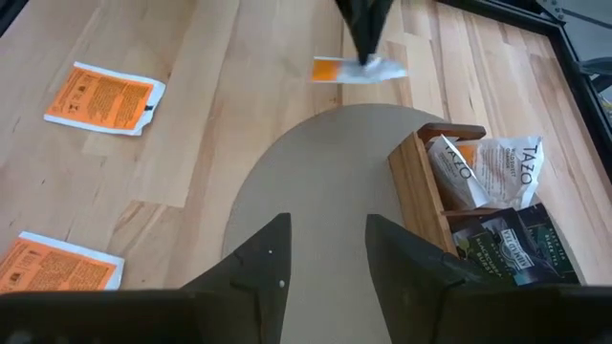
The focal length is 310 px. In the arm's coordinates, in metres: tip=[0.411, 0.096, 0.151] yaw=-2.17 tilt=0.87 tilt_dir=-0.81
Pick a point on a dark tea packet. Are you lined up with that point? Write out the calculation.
Dark tea packet: at (534, 216)
Going straight down, the gripper lands at: (270, 289)
Offset right in the picture ≈ 0.200 m
Offset up in the picture ≈ 0.051 m
Picture right, in the arm's axes = (cos(yaw), sin(yaw)) = (cos(-2.17), sin(-2.17)) = (-0.564, -0.826)
Picture up, in the arm's axes = (-sin(yaw), cos(yaw)) = (0.826, -0.564)
Move = offset right · picture right + offset up · picture up = 0.200 · (-0.564, -0.826) + 0.051 · (0.826, -0.564) = (-0.071, -0.194) m
Goal = tip + move = (0.411, 0.096) + (-0.071, -0.194) = (0.340, -0.098) m
Length of the move = √((-0.071)² + (-0.194)²) = 0.207 m
Lined up (within 0.02 m)? 0.207 ≥ 0.02, so no
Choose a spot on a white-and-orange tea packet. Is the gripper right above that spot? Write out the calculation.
White-and-orange tea packet: at (340, 71)
Going straight down, the gripper lands at: (270, 289)
Offset right in the picture ≈ 0.041 m
Offset up in the picture ≈ 0.166 m
Picture right, in the arm's axes = (cos(yaw), sin(yaw)) = (cos(-2.17), sin(-2.17)) = (-0.564, -0.826)
Picture up, in the arm's axes = (-sin(yaw), cos(yaw)) = (0.826, -0.564)
Move = offset right · picture right + offset up · picture up = 0.041 · (-0.564, -0.826) + 0.166 · (0.826, -0.564) = (0.114, -0.127) m
Goal = tip + move = (0.411, 0.096) + (0.114, -0.127) = (0.525, -0.031) m
Length of the move = √(0.114² + (-0.127)²) = 0.171 m
Lined up (within 0.02 m)? 0.171 ≥ 0.02, so no
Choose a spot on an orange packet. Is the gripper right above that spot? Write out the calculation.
Orange packet: at (48, 264)
Going straight down, the gripper lands at: (270, 289)
Offset right in the picture ≈ -0.157 m
Offset up in the picture ≈ 0.010 m
Picture right, in the arm's axes = (cos(yaw), sin(yaw)) = (cos(-2.17), sin(-2.17)) = (-0.564, -0.826)
Picture up, in the arm's axes = (-sin(yaw), cos(yaw)) = (0.826, -0.564)
Move = offset right · picture right + offset up · picture up = -0.157 · (-0.564, -0.826) + 0.010 · (0.826, -0.564) = (0.097, 0.124) m
Goal = tip + move = (0.411, 0.096) + (0.097, 0.124) = (0.508, 0.220) m
Length of the move = √(0.097² + 0.124²) = 0.157 m
Lined up (within 0.02 m)? 0.157 ≥ 0.02, so no
